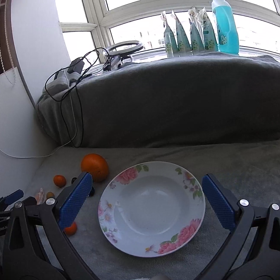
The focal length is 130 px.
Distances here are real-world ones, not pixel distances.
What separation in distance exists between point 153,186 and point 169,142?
0.136 m

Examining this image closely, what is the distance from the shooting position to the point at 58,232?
4.2 centimetres

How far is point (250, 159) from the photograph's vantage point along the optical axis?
21.3 centimetres

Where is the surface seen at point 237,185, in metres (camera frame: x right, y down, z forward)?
(0.180, 0.088, 0.188)

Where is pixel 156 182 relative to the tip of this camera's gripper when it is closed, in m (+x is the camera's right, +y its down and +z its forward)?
(0.024, 0.049, 0.115)

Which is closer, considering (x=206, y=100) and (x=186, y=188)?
(x=186, y=188)

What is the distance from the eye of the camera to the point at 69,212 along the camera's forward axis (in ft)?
0.219

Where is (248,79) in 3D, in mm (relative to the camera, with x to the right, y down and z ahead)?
(217, -122, 179)

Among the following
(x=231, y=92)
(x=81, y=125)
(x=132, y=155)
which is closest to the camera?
(x=231, y=92)

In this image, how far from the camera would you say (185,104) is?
263 millimetres

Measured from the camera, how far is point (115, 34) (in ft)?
2.602

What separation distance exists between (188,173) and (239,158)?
0.132 metres

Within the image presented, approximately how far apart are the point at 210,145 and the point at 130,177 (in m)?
0.196

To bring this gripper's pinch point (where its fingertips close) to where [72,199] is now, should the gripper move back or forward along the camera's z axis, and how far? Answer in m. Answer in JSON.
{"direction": "back", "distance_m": 0.057}

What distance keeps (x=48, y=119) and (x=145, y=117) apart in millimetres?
355

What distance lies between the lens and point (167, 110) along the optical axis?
28.3 cm

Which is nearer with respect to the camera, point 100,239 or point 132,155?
point 100,239

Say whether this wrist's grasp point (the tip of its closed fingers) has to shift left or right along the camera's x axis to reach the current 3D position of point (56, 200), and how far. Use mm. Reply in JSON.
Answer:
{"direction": "left", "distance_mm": 60}

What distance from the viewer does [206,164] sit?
0.819 feet

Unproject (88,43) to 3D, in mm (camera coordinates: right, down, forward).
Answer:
(-385, -702, 728)

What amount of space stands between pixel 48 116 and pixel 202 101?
47.9 centimetres

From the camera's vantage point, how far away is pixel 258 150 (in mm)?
218

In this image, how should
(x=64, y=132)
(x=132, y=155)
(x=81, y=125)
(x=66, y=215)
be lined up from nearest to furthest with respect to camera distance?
(x=66, y=215) → (x=132, y=155) → (x=81, y=125) → (x=64, y=132)

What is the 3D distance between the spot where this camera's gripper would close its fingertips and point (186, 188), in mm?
117

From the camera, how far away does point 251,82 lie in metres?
0.179

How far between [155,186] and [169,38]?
59.4 centimetres

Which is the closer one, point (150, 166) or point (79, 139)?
point (150, 166)
